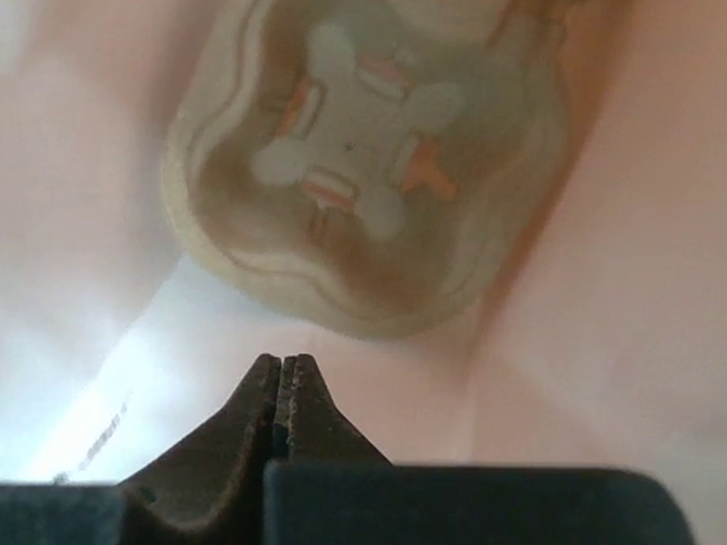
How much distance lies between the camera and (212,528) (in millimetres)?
41

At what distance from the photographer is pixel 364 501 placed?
0.033 metres

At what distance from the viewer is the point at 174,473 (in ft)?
0.264

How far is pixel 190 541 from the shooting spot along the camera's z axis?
0.043 meters

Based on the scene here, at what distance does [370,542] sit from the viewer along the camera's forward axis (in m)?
0.031
